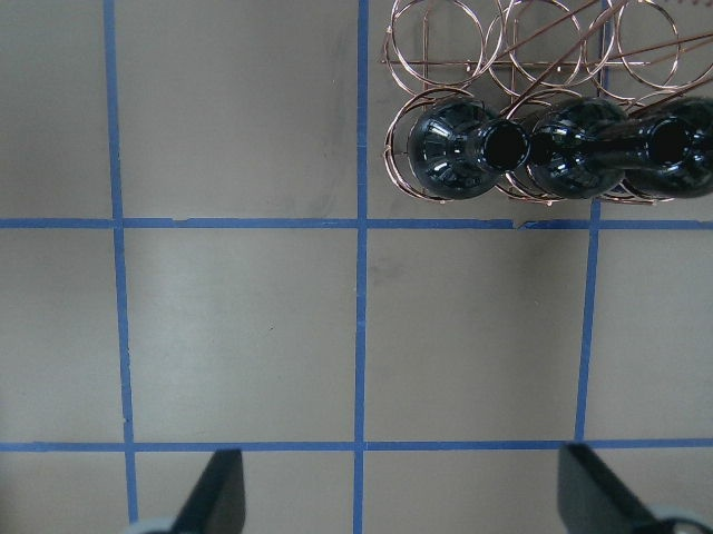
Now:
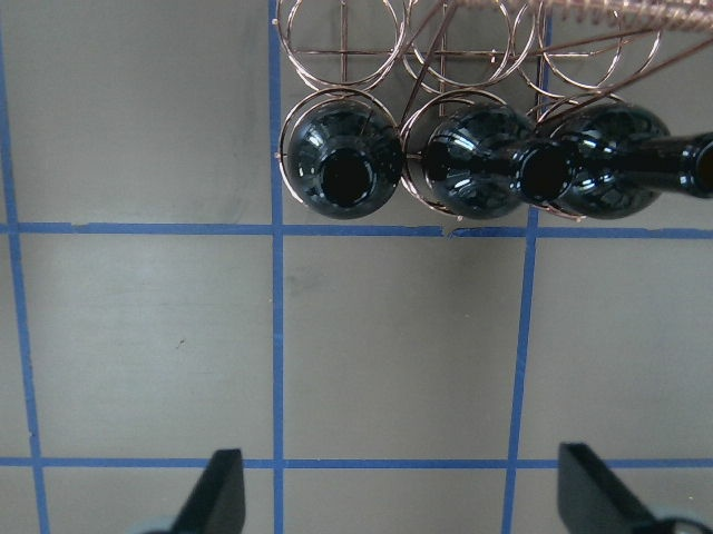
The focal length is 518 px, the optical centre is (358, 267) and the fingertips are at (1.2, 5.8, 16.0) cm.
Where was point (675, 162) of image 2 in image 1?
out of view
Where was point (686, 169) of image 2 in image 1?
out of view
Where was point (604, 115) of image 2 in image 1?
[682, 108]
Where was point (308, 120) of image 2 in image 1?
[426, 115]
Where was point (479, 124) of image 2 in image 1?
[578, 114]
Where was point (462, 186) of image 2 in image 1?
[566, 168]
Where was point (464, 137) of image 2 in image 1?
[566, 126]
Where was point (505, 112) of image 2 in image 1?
[599, 103]
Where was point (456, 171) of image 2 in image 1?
[559, 155]
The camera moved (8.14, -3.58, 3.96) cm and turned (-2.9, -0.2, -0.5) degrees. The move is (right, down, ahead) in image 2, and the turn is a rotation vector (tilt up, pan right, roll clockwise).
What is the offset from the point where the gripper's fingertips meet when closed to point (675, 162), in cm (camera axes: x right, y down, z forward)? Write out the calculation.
Match in image 1: out of view, so can't triangulate
Estimated depth ≈ 23.9 cm
Right of the camera = (x − centre x) × depth ÷ focal length = (675 − 358) × 23.9 ÷ 518 = 14.6 cm
Down from the camera = (y − centre y) × depth ÷ focal length = (162 − 267) × 23.9 ÷ 518 = -4.8 cm
From the fingertips = (right, down, depth) − fingertips = (14.6, -4.8, 23.9) − (1.2, 5.8, 16.0) = (13.4, -10.6, 7.9) cm
Between the fingers? no
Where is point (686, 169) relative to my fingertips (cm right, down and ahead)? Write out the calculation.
Match in image 1: out of view, so can't triangulate
Estimated depth ≈ 23.1 cm
Right of the camera = (x − centre x) × depth ÷ focal length = (686 − 358) × 23.1 ÷ 518 = 14.6 cm
Down from the camera = (y − centre y) × depth ÷ focal length = (169 − 267) × 23.1 ÷ 518 = -4.4 cm
From the fingertips = (right, down, depth) − fingertips = (14.6, -4.4, 23.1) − (1.2, 5.8, 16.0) = (13.4, -10.2, 7.1) cm
Between the fingers? no
